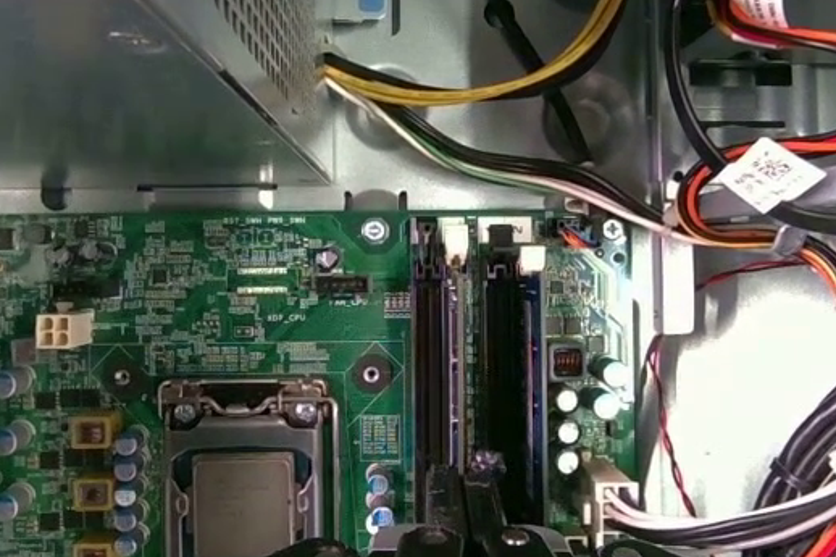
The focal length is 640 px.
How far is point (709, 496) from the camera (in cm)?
20.9
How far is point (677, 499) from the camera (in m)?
0.206
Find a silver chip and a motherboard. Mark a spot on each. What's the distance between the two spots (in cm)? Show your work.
Silver chip: at (246, 493), depth ≈ 18.6 cm
Motherboard: at (155, 401), depth ≈ 19.1 cm
Gap across the image ≈ 3.8 cm
Depth gap = 19.1 − 18.6 = 0.5 cm
Straight-line distance = √(gap across the image² + depth gap²) = √(3.8² + 0.5²) = 3.8 cm
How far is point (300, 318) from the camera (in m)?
0.194
